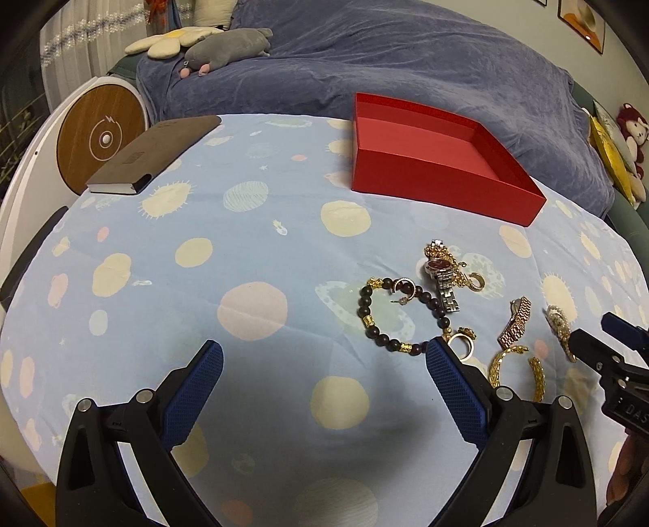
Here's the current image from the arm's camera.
Give me the depth of point (399, 483).
It's 0.102 meters away.
How far is the notebook at pixel (151, 156) from me, looking through this camera?
The depth is 0.262 meters.
Could you estimate how far point (236, 277) is from the camera?
It's 0.179 meters away.
From the camera, how far is point (367, 396)?
0.135 meters, roughly.
Point (126, 241) to the notebook at pixel (151, 156), how far?
About 0.155 meters, straight-line.
Along the viewing direction, how far away is point (449, 256)?
Point (449, 256) sits about 0.202 meters away.
I'd like the distance from the camera to point (291, 462).
Depth: 0.109 meters.
Point (330, 167) — depth?
Depth: 0.271 meters.
